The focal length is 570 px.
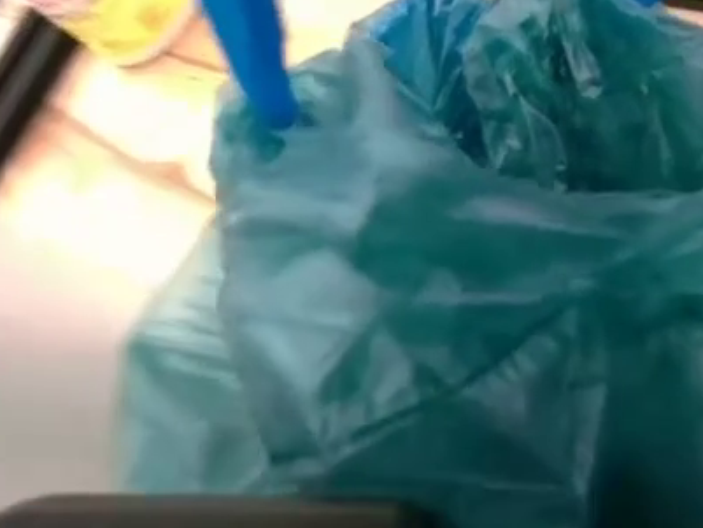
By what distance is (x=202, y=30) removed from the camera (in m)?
0.44

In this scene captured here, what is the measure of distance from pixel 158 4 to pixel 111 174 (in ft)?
0.41

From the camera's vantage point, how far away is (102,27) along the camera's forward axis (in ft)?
1.41

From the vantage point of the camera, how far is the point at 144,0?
0.42m

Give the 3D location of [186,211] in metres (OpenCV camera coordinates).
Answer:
(-0.104, -0.033, 0.382)

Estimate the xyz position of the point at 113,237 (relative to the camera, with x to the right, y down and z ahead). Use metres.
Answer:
(-0.161, -0.018, 0.412)

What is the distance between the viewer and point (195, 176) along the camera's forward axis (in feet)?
1.28

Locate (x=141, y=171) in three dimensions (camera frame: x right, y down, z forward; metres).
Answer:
(-0.145, -0.065, 0.422)

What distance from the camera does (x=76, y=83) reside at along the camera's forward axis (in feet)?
1.67

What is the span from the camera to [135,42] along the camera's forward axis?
444mm

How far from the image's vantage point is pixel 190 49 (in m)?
0.44

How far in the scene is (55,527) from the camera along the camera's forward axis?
0.04 meters

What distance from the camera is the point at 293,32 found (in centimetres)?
38.8
